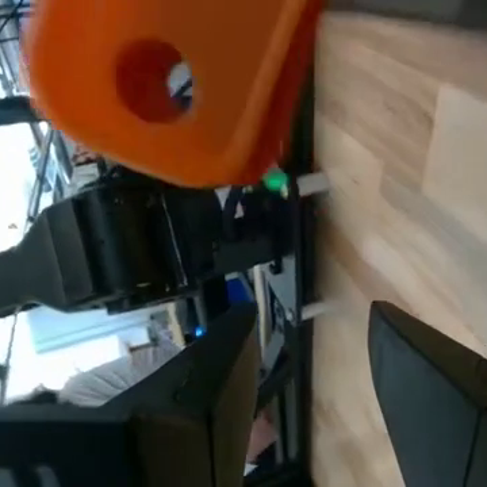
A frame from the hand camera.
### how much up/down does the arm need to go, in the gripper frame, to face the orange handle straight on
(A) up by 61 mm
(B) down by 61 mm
A

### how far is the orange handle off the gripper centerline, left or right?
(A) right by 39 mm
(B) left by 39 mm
B

